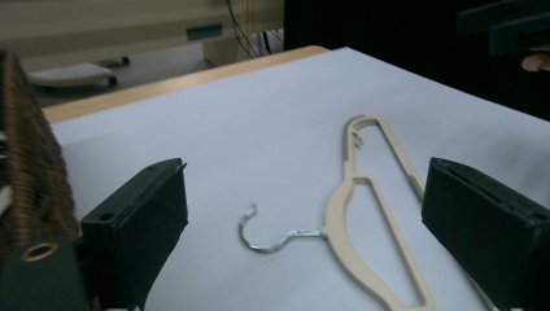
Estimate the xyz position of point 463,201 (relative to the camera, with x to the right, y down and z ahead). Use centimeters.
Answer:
(5.2, 1.3, 7.7)

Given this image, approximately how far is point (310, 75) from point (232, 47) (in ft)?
4.573

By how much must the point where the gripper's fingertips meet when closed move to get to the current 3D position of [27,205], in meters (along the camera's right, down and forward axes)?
(-0.126, 0.016, 0.018)

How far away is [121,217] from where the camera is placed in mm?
62

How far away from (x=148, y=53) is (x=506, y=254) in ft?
8.084

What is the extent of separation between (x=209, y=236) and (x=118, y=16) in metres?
1.354

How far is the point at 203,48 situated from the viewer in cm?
211.1

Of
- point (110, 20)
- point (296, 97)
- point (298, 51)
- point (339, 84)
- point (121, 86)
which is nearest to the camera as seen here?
point (296, 97)

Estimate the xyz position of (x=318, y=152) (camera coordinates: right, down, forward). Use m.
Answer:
(0.056, -0.004, 0.368)

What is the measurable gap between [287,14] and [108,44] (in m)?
0.886

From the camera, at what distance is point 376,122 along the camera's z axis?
1.404ft

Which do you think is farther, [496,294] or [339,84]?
[339,84]

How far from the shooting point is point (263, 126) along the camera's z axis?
0.408 m

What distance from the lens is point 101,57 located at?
128.2 cm

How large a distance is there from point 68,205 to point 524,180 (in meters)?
0.496

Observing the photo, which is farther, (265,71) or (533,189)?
(265,71)

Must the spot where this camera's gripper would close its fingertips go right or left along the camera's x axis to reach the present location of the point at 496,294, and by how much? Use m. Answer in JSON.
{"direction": "right", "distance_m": 0.045}

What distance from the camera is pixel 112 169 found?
0.324m

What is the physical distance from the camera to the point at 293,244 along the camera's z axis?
0.261m

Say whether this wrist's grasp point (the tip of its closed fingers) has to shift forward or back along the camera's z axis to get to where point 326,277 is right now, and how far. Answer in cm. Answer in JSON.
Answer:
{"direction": "forward", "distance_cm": 12.3}

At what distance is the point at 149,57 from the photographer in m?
2.099

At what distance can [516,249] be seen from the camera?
0.063m

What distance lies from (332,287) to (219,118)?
28.0 centimetres

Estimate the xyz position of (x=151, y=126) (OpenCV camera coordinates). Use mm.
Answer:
(-174, -41, 393)

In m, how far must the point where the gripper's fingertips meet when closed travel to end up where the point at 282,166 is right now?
0.230

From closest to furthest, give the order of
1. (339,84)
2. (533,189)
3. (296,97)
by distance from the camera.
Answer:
(533,189)
(296,97)
(339,84)

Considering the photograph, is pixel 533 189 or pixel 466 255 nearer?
pixel 466 255
